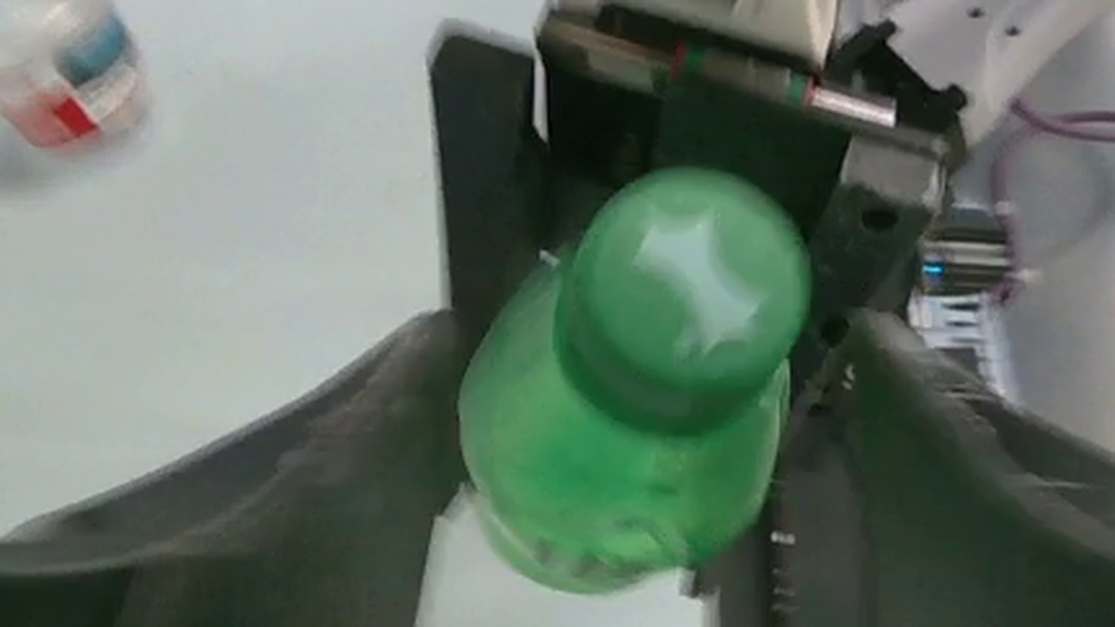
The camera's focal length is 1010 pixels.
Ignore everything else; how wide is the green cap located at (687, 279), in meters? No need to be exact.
About 0.03 m.
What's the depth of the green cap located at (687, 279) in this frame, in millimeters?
About 123 mm.
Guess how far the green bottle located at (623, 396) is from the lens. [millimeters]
About 129 mm.
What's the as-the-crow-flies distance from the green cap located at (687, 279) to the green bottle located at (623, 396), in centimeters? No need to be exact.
About 2 cm.
